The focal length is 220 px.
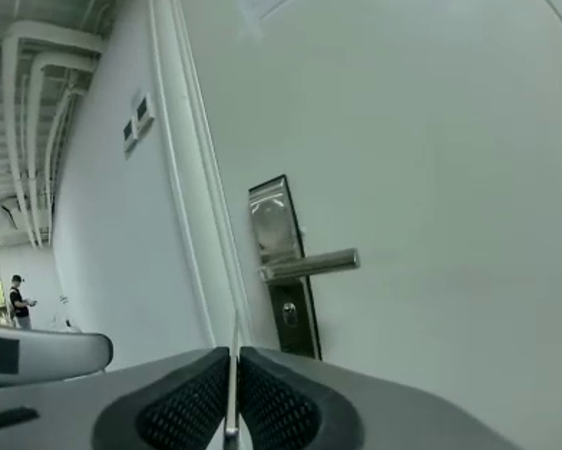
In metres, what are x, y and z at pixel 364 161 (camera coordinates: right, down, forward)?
(0.103, -0.078, 0.261)

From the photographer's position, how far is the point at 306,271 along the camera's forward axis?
238 millimetres

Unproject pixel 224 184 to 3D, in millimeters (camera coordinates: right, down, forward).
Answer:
(-101, -76, 382)

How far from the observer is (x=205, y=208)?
393mm

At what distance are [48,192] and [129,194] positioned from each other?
93.29 inches

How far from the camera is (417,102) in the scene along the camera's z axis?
0.221m

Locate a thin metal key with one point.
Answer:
(232, 387)

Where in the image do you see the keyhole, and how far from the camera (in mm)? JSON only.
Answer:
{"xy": [288, 310], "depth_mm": 315}

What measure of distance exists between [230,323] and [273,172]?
28.8 cm

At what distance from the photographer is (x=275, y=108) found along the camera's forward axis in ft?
1.032

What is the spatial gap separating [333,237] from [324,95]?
190 mm

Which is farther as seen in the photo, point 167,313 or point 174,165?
point 167,313

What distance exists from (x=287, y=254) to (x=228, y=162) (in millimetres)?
193

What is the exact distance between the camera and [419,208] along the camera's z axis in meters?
0.234

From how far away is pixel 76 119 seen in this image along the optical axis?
1.038 meters

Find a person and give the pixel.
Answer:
(17, 298)

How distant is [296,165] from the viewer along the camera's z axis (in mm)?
308

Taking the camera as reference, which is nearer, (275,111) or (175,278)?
(275,111)

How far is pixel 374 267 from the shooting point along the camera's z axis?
264 millimetres

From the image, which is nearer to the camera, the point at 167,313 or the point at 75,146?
the point at 167,313
